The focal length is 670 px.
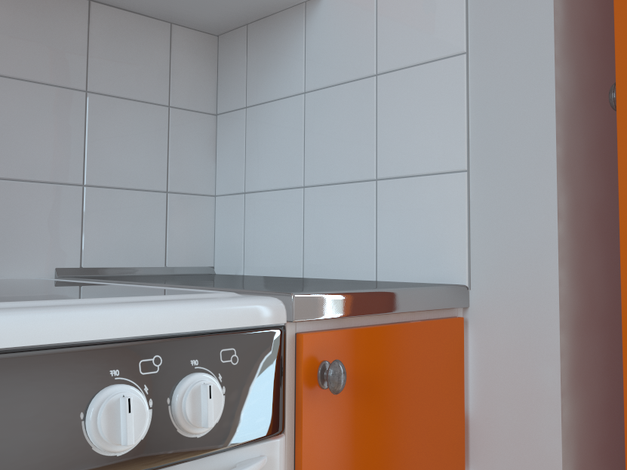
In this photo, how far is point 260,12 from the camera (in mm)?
1380

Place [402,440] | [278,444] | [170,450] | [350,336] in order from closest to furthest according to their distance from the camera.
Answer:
1. [170,450]
2. [278,444]
3. [350,336]
4. [402,440]

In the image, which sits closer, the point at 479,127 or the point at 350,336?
the point at 350,336

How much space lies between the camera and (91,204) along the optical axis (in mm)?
1316

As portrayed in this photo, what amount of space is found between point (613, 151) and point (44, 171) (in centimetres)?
101

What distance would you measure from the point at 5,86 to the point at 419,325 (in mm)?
850

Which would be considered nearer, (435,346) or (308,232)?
(435,346)

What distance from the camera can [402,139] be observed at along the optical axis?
113 centimetres

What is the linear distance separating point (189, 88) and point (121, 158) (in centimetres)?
23

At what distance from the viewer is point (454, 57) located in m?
1.05

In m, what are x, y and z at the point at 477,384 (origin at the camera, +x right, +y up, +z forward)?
(0.25, -0.22, 1.02)

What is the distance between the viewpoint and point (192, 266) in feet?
4.84

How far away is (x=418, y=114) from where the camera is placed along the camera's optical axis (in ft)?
3.62

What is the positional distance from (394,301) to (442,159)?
0.28m

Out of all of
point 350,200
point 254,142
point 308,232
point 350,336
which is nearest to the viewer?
point 350,336

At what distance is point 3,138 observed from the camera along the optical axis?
1.20m

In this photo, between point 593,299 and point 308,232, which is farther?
point 308,232

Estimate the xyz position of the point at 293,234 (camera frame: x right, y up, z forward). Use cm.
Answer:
(-4, 0, 132)

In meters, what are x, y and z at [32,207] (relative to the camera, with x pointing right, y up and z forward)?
(-0.52, 0.05, 1.24)

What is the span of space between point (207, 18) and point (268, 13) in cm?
14

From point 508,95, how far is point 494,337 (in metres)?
0.36

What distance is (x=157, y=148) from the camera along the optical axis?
4.65 feet

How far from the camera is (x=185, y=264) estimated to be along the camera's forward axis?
4.80 feet
